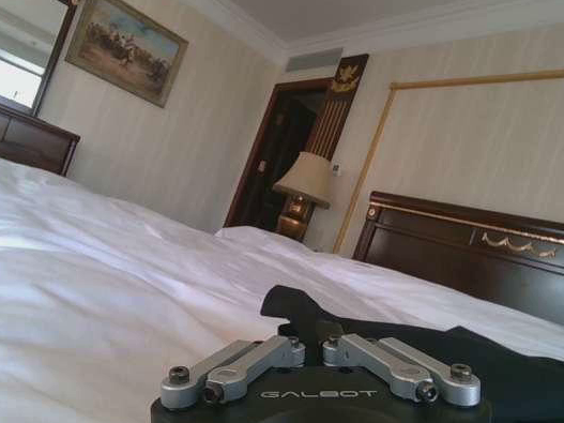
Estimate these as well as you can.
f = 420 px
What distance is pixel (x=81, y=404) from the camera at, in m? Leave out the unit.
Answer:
0.17
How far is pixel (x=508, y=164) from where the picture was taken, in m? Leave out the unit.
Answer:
2.24
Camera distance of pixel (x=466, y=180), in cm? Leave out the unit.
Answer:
240
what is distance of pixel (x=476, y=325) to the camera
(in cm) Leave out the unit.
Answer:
114
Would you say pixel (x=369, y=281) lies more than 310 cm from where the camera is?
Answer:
No
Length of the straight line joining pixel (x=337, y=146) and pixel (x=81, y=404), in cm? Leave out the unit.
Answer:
323
